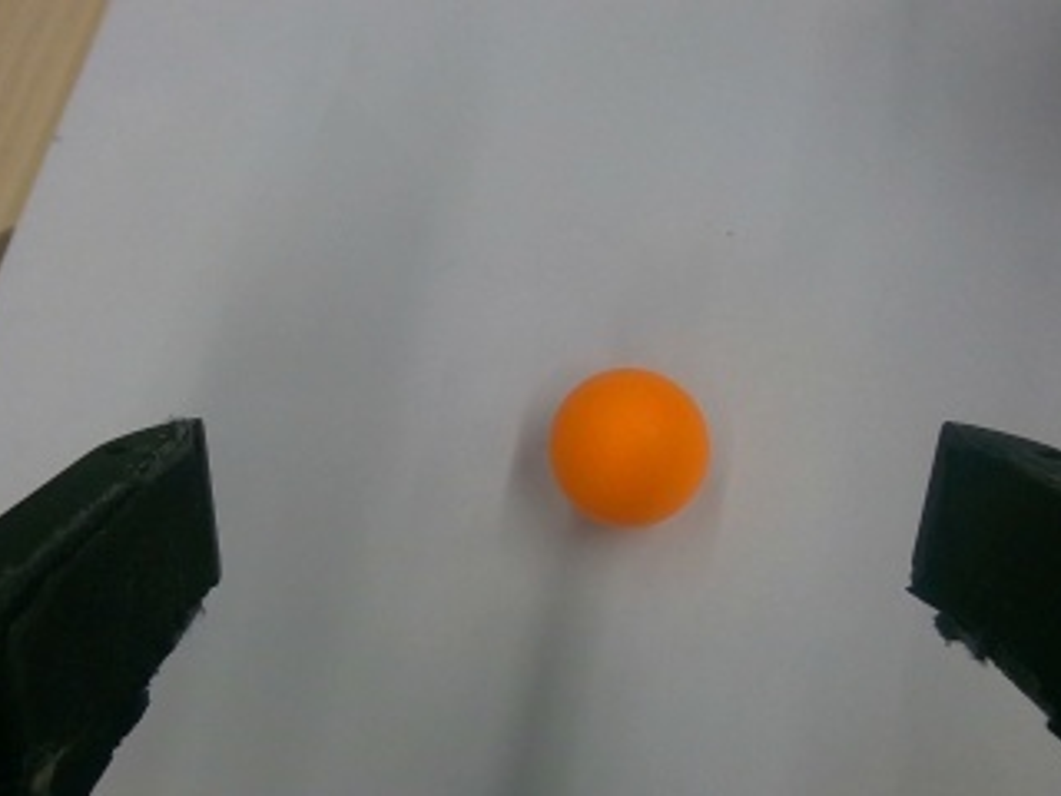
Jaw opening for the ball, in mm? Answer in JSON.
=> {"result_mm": 39}
